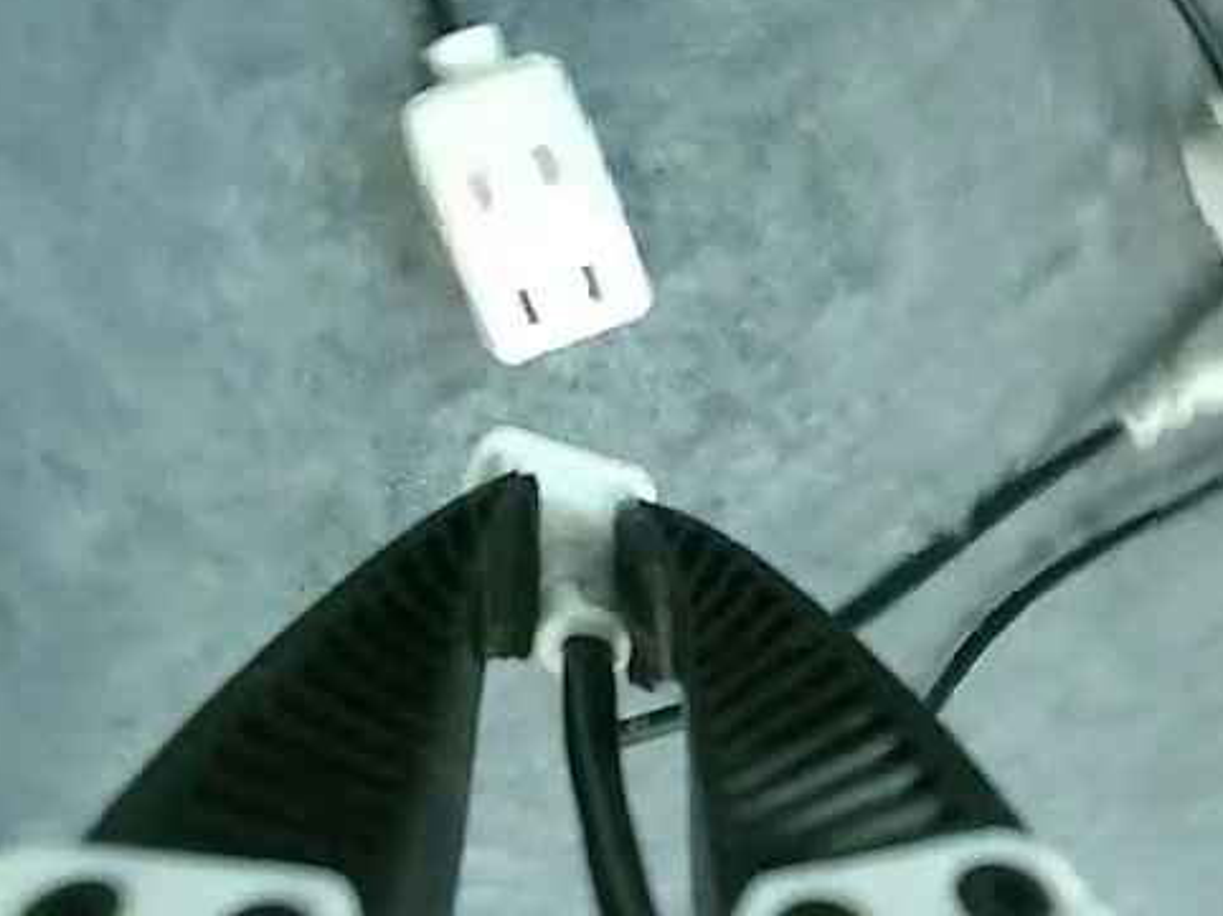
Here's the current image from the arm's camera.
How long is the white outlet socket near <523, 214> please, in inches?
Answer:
I'd say 2.2 inches.
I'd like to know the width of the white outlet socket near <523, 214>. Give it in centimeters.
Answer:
The white outlet socket near <523, 214>: about 3.1 centimeters.
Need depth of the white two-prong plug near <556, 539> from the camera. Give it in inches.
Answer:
I'd estimate 5.0 inches.
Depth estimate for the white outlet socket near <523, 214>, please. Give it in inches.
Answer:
Estimated at 7.6 inches.
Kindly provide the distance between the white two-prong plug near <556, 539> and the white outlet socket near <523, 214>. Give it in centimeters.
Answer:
My estimate is 7.7 centimeters.
